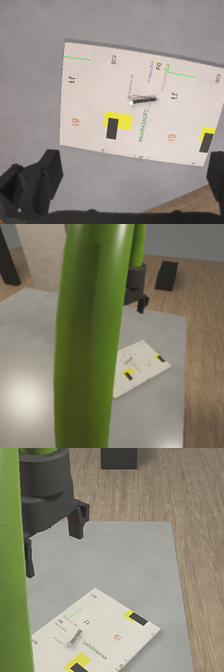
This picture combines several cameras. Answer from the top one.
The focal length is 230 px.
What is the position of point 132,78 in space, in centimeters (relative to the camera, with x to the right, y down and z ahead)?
(2.9, -4.7, 31.8)

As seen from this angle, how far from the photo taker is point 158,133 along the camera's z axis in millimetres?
344

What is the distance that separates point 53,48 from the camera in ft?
1.070

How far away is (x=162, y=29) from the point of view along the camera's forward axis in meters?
0.296

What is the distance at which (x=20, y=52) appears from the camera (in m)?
0.335

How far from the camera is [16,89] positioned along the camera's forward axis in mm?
359

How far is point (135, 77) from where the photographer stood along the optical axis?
0.317 metres

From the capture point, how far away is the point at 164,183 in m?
0.389

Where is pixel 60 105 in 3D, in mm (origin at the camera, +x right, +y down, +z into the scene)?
(-81, -10, 358)

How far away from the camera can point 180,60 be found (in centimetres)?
30.0

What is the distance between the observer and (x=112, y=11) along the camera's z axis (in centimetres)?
29.7
